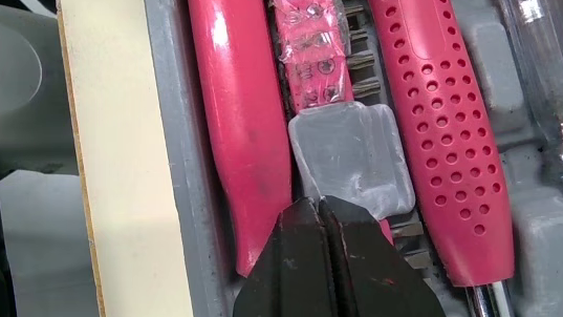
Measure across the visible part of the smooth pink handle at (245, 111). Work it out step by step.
Physical size ~ 1.9 cm
Opposite edges: (206, 118), (281, 105)
Size in pixels = sqrt((281 - 206)**2 + (118 - 105)**2) = 76 px
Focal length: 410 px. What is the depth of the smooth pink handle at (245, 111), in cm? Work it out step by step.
Depth = focal length * physical size / size in pixels = 410 * 1.9 / 76 = 10.2 cm
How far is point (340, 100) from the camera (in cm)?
10.0
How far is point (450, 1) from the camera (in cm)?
10.3
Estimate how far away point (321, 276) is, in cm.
6.5
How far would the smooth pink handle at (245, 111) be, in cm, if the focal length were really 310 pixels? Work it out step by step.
Depth = focal length * physical size / size in pixels = 310 * 1.9 / 76 = 7.8 cm
